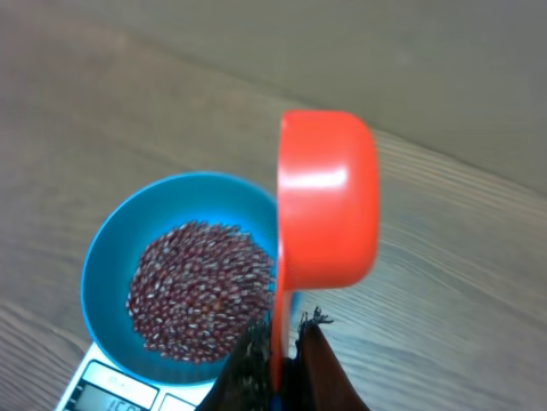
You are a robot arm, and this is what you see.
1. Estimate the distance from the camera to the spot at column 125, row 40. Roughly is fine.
roughly 21 inches
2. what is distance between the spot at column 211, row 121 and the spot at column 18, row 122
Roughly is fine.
roughly 9 inches
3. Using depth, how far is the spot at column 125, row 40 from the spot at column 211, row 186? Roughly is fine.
roughly 14 inches
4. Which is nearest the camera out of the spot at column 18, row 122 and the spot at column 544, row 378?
the spot at column 544, row 378
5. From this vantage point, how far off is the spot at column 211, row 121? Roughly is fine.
roughly 19 inches
